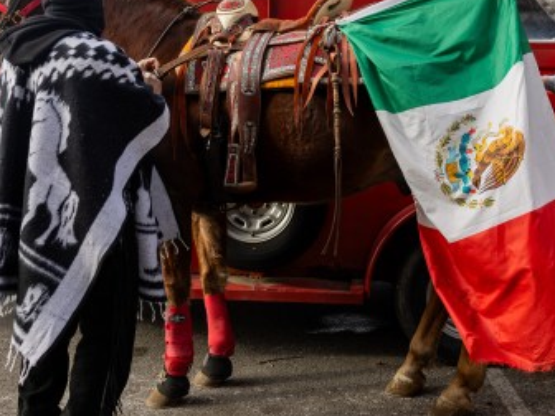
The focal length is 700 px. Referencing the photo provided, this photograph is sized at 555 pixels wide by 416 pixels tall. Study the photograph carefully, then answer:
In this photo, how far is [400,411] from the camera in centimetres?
335

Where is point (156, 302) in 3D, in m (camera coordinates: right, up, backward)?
(-0.44, -0.35, -2.71)

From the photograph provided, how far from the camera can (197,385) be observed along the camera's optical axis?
379 centimetres

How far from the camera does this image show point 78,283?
98.7 inches

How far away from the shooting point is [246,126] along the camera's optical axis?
10.3ft

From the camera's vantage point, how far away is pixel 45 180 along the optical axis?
8.20 feet

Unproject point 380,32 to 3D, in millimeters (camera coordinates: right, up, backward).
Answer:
(444, 759, -2975)

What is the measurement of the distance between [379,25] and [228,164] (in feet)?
2.97

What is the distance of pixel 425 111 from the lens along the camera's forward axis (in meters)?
2.84

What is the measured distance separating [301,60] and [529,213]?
3.96ft

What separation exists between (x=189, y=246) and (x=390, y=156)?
3.58ft

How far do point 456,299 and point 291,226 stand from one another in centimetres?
147

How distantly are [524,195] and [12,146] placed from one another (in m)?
1.89

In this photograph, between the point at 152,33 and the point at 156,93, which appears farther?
the point at 152,33

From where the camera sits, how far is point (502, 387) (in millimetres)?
3654

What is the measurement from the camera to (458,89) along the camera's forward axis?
2821 millimetres

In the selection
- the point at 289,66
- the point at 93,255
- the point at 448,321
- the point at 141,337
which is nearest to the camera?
the point at 93,255

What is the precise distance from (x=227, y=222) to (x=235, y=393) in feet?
2.98

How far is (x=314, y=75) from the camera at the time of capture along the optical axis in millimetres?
3111

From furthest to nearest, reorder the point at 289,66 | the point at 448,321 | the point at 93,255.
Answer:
the point at 448,321
the point at 289,66
the point at 93,255

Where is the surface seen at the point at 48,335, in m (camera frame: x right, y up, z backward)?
(-0.77, -0.43, -2.53)

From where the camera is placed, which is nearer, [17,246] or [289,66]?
[17,246]
